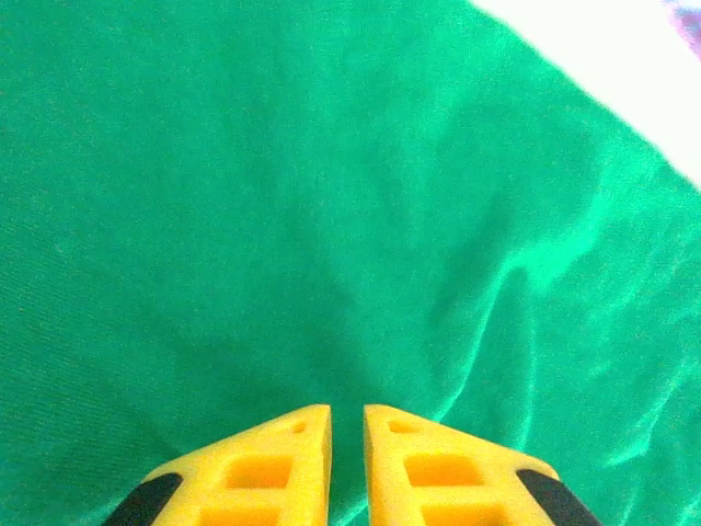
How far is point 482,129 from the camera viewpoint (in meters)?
0.129

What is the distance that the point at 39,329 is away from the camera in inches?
3.16

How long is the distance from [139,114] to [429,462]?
85mm

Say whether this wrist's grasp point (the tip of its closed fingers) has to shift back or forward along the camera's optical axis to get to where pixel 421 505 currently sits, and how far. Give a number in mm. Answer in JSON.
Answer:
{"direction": "back", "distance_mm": 37}

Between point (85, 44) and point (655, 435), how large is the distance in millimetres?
230

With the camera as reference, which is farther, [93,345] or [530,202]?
[530,202]

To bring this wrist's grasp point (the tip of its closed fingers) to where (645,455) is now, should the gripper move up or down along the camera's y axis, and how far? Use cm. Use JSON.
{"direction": "down", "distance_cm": 4.2}

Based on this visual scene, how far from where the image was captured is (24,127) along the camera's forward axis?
0.077 m

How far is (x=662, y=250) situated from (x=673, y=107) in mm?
59

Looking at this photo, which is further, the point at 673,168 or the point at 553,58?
the point at 673,168

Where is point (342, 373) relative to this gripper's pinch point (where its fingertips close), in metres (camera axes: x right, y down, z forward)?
(-0.001, -0.008, 0.015)

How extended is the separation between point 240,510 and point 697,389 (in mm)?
213

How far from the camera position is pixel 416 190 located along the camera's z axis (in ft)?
0.390

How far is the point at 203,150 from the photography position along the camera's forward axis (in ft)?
0.301

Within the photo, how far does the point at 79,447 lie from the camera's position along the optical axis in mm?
85

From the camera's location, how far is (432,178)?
4.85 inches

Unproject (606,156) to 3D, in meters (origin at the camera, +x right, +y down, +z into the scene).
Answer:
(0.093, -0.039, 0.152)

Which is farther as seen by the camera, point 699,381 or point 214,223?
point 699,381

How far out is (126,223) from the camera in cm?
8.5

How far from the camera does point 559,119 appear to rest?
0.142 meters

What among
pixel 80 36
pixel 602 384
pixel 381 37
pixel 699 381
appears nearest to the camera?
pixel 80 36

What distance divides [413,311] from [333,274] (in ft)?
0.084

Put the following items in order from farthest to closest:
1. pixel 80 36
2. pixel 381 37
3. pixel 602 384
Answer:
pixel 602 384 > pixel 381 37 > pixel 80 36

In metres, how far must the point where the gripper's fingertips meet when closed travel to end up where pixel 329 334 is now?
0.023

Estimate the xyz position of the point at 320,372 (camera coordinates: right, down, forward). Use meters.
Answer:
(-0.006, 0.026, 0.106)

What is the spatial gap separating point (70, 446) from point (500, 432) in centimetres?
11.3

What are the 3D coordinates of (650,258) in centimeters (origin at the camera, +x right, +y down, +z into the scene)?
(12.2, -0.3, 16.9)
